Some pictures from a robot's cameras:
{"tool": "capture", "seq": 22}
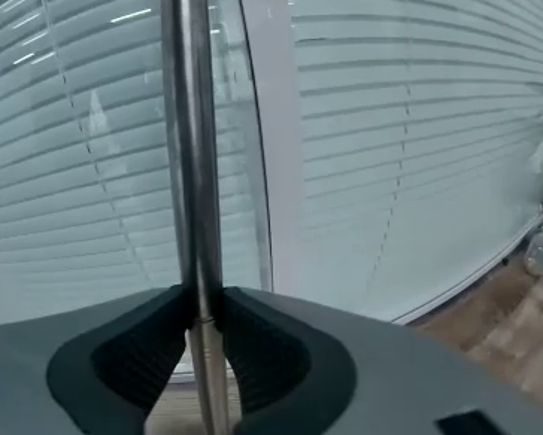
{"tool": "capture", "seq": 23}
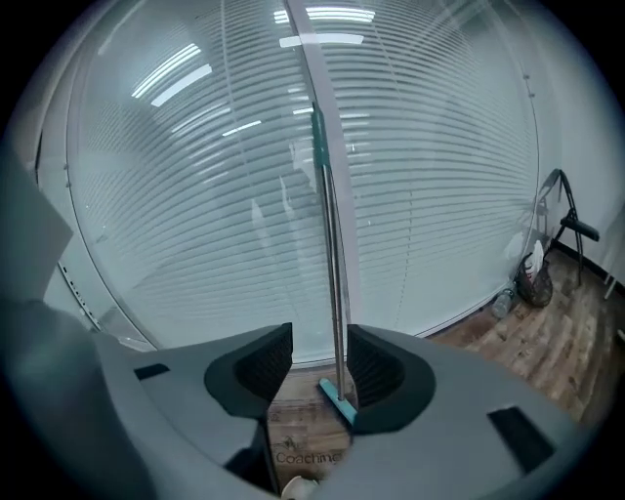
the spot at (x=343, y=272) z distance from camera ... 33.1 centimeters.
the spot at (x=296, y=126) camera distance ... 20.7 centimeters.
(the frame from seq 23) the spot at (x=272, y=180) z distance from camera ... 24.7 centimeters.
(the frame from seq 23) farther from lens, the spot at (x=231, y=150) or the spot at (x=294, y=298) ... The spot at (x=294, y=298).
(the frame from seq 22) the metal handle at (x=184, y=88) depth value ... 7.2 centimeters.
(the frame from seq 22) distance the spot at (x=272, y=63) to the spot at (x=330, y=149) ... 9.2 centimeters.
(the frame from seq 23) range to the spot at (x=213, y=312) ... 37.8 centimeters.
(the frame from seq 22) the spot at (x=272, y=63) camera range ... 14.1 centimeters.
